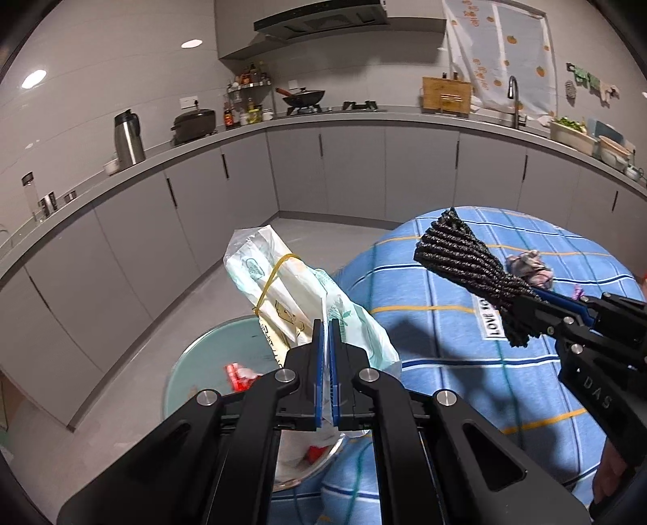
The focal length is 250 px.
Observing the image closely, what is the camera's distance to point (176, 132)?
4.093 ft

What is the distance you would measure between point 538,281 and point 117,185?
1.280 metres

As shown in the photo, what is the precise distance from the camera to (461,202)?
4.268ft

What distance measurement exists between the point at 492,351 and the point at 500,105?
6.405ft

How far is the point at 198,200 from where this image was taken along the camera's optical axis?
117.1cm

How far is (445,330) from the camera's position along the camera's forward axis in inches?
9.59

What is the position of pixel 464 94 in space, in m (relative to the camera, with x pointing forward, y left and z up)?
(1.217, -0.975, 1.189)

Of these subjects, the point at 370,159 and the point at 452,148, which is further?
the point at 370,159

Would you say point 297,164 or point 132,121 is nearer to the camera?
point 132,121

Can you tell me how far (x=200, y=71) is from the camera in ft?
4.427

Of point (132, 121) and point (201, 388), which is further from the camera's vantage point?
point (132, 121)

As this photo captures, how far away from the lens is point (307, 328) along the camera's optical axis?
0.147m

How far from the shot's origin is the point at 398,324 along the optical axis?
0.264m

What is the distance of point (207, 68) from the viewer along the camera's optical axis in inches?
54.91

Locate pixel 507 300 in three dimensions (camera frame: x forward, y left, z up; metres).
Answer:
(0.134, -0.124, -0.024)

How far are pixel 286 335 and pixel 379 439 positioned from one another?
0.102 m

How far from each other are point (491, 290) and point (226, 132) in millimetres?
1468
